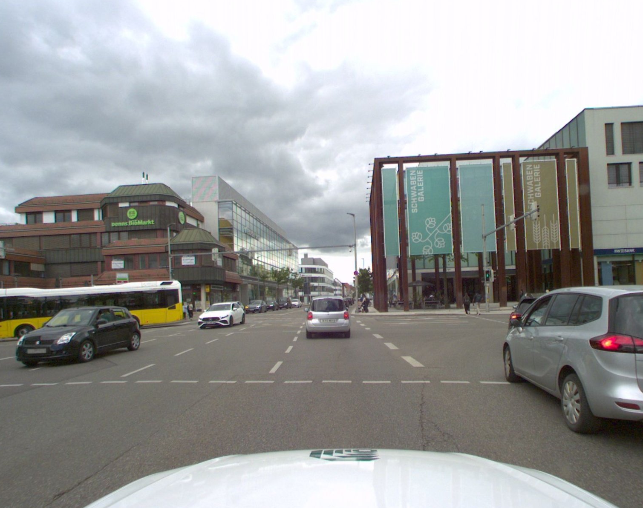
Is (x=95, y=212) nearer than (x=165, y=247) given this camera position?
No

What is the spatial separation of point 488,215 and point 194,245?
29.0 meters

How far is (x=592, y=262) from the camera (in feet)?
107

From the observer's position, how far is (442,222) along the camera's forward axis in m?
34.4

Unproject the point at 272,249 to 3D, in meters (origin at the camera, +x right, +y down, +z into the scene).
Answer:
(-4.12, -0.29, 35.86)

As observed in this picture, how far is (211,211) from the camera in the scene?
65.1 m

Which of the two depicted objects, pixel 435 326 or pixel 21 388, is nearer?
pixel 21 388

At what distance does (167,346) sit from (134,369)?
4.83 meters

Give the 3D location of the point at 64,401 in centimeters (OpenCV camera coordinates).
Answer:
(-387, 221, 624)

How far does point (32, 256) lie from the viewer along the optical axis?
50830mm

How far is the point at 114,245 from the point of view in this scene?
46152 millimetres

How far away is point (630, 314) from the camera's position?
153 inches

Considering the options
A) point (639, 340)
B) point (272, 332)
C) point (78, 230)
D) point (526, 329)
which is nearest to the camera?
point (639, 340)

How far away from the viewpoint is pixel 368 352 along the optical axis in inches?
423

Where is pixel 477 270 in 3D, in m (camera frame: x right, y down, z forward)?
(19.36, 2.01, 50.15)

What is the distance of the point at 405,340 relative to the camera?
1375cm

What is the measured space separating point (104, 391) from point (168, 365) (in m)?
2.37

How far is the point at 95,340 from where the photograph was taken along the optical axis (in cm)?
1138

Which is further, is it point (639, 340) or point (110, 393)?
point (110, 393)

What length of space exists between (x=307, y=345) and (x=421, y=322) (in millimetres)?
10926

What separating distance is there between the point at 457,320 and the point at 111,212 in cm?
4469

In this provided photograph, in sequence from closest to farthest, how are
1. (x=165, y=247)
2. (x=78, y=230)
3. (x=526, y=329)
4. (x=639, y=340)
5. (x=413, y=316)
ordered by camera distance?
(x=639, y=340) < (x=526, y=329) < (x=413, y=316) < (x=165, y=247) < (x=78, y=230)

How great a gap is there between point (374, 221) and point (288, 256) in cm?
989
